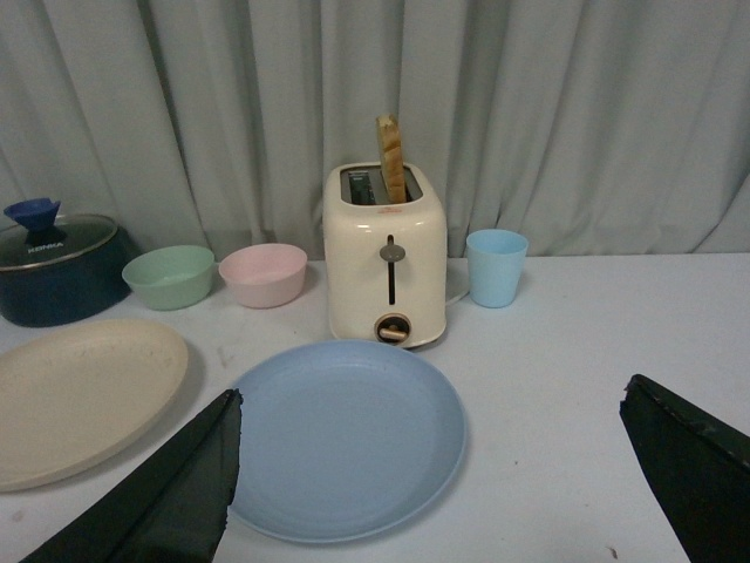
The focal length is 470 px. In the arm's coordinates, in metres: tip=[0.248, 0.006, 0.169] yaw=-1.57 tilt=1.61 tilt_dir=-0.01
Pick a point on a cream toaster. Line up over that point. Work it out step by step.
Cream toaster: at (387, 249)
Spot straight below the gripper: below the picture
Error right in the picture ≈ 0.000 m
Error up in the picture ≈ 0.333 m
Picture right, in the arm's axes = (cos(yaw), sin(yaw)) = (cos(-1.57), sin(-1.57)) = (0.001, -1.000)
Picture up, in the arm's axes = (-sin(yaw), cos(yaw)) = (1.000, 0.001)
Move = error right * picture right + error up * picture up = 0.000 * (0.001, -1.000) + 0.333 * (1.000, 0.001) = (0.333, 0.000) m
New position = tip + move = (0.248, 0.006) + (0.333, 0.000) = (0.581, 0.006) m
Distance to move = sqrt(0.333^2 + 0.000^2) = 0.333 m
Lined up to begin with (within 0.02 m)? 0.333 >= 0.02, so no
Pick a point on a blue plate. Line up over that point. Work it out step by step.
Blue plate: at (353, 442)
Spot straight below the gripper: below the picture
Error right in the picture ≈ -0.035 m
Error up in the picture ≈ 0.223 m
Picture right, in the arm's axes = (cos(yaw), sin(yaw)) = (cos(-1.57), sin(-1.57)) = (0.001, -1.000)
Picture up, in the arm's axes = (-sin(yaw), cos(yaw)) = (1.000, 0.001)
Move = error right * picture right + error up * picture up = -0.035 * (0.001, -1.000) + 0.223 * (1.000, 0.001) = (0.223, 0.035) m
New position = tip + move = (0.248, 0.006) + (0.223, 0.035) = (0.471, 0.041) m
Distance to move = sqrt(0.223^2 + 0.035^2) = 0.226 m
Lined up to begin with (within 0.02 m)? 0.226 >= 0.02, so no
